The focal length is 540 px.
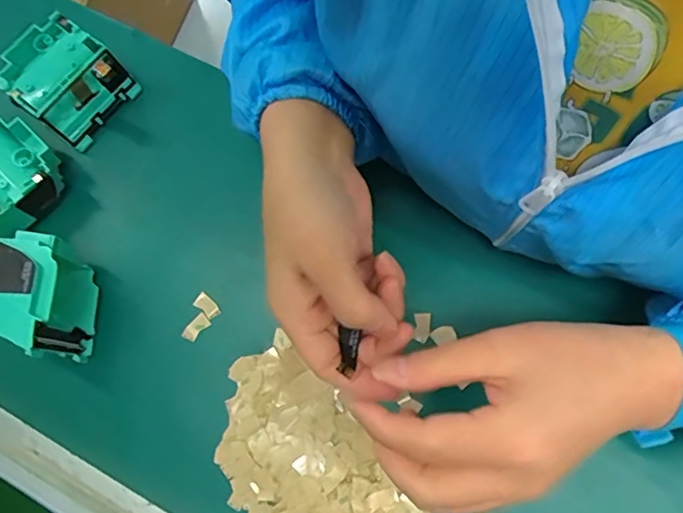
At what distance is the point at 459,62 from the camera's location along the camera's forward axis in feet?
0.791

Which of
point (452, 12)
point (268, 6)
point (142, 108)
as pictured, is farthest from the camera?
point (142, 108)

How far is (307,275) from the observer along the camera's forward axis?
27.6 cm

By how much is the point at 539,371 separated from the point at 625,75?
12.9cm

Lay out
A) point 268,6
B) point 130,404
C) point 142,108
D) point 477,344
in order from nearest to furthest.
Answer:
point 477,344 → point 268,6 → point 130,404 → point 142,108

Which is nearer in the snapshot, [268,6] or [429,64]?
[429,64]

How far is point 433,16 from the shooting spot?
23.8 centimetres

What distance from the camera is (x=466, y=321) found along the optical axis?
1.260ft

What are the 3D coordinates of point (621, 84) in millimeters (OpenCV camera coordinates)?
(115, -71, 223)

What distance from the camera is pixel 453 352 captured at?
0.860 feet

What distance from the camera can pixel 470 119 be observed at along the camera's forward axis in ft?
0.837

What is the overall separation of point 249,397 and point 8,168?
0.755 feet

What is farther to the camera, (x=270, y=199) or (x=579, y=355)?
(x=270, y=199)

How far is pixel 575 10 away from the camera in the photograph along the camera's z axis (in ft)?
0.634

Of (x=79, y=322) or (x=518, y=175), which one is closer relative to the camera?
(x=518, y=175)

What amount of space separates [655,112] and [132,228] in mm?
347

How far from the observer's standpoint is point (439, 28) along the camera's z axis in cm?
23.9

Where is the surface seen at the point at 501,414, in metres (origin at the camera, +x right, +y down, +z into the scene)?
(0.068, 0.067, 0.232)

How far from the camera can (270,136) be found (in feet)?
0.993

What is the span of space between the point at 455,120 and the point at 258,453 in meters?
0.243

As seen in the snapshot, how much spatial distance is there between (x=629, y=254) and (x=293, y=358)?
0.216 metres

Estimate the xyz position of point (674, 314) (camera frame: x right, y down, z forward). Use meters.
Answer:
(0.181, 0.031, 0.296)

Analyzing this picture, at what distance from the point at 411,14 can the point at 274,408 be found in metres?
0.254
